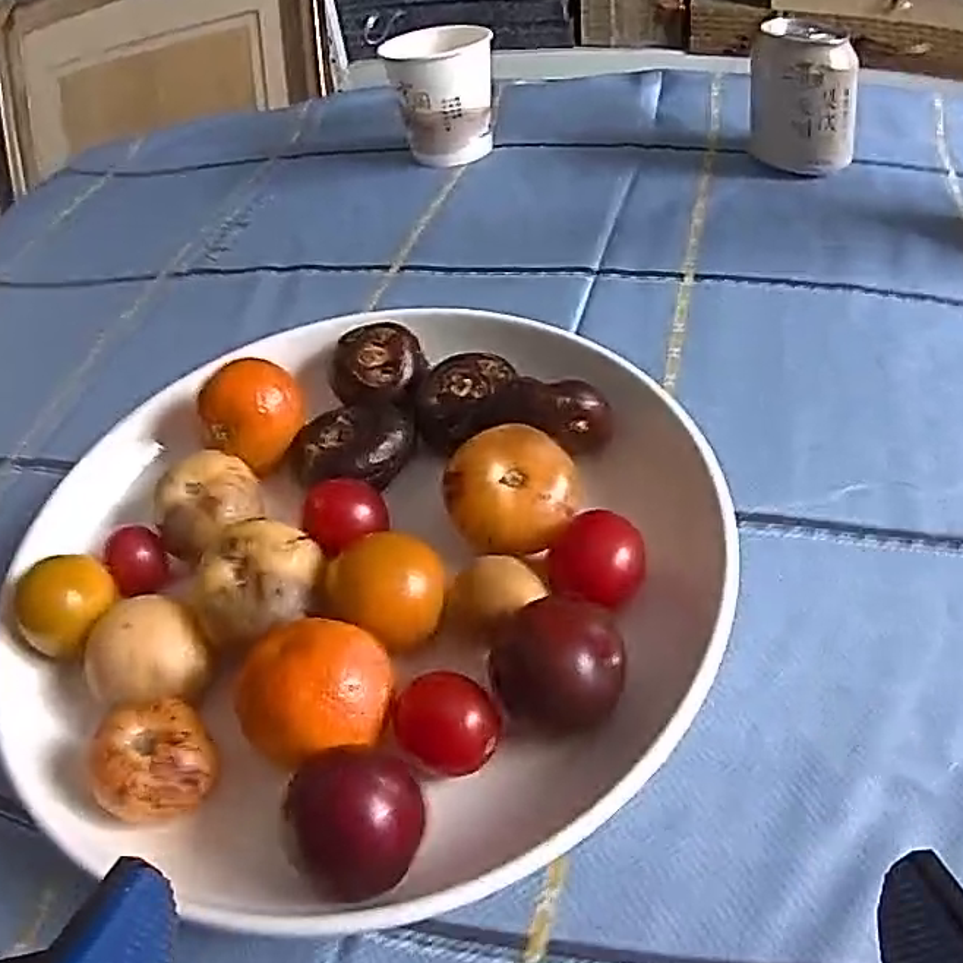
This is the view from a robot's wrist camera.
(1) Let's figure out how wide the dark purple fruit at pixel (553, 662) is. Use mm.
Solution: About 38 millimeters
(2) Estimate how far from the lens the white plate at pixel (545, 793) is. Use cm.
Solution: About 25.2 centimeters
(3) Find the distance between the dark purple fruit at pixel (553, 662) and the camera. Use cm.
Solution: About 24.8 centimeters
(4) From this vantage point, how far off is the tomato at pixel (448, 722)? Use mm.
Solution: About 249 millimeters
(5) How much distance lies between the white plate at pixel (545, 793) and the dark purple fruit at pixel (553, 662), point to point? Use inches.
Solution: About 1.5 inches
